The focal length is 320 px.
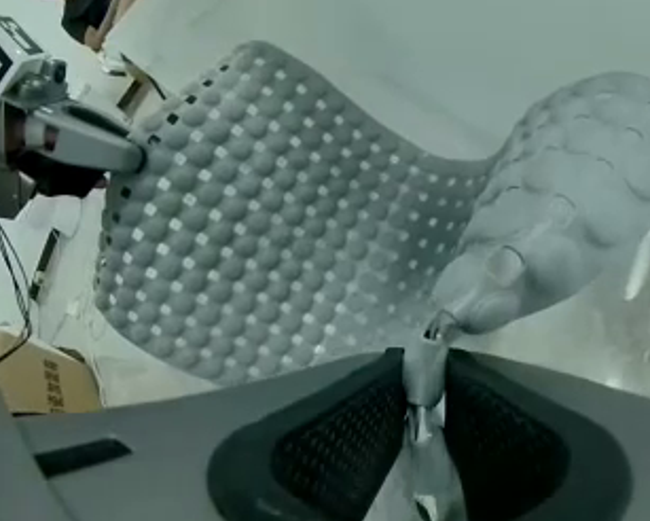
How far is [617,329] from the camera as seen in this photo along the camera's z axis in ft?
1.233

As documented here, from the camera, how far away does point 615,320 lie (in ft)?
1.247

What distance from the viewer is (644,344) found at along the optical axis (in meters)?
0.344

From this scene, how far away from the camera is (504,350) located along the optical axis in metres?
0.483

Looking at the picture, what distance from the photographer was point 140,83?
2.845 metres

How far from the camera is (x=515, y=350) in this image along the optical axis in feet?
1.550

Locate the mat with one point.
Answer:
[274,225]
